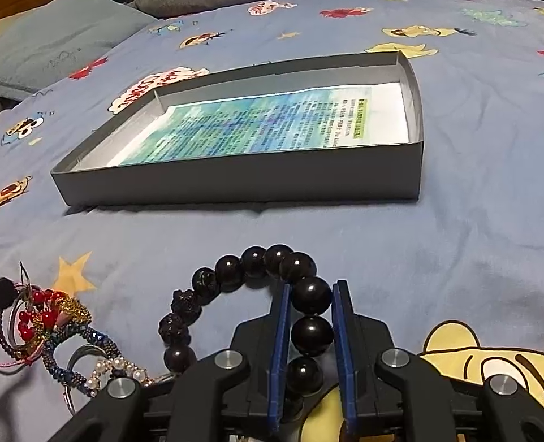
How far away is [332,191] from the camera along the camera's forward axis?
194 mm

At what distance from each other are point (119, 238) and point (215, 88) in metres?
0.22

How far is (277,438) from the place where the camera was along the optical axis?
4.54 inches

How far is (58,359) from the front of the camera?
6.81 inches

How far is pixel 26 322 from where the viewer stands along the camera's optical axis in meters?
0.19

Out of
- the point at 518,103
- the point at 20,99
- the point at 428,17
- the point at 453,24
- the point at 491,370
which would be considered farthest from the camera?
the point at 20,99

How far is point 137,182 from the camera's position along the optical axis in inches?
9.07

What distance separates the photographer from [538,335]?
0.11 metres

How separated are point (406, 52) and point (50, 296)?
0.47 metres

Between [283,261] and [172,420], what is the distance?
97 mm

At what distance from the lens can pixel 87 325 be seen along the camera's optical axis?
0.18m

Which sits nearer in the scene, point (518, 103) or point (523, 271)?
point (523, 271)

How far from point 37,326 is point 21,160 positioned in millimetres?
363

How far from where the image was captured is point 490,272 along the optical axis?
0.12 m

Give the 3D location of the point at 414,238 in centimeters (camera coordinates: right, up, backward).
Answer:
(6.9, -0.9, -15.9)

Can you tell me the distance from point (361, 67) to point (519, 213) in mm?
224

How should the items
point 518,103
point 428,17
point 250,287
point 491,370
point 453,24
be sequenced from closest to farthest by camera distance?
1. point 491,370
2. point 250,287
3. point 518,103
4. point 453,24
5. point 428,17

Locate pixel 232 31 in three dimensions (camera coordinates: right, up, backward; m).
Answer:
(-0.099, 0.431, -0.713)

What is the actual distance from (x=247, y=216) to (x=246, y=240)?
2.0 cm

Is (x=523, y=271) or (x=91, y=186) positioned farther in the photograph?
(x=91, y=186)

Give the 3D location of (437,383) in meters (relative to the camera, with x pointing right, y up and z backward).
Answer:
(0.034, -0.035, -0.063)

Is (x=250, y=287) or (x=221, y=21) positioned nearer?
(x=250, y=287)

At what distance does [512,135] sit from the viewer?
0.21 metres
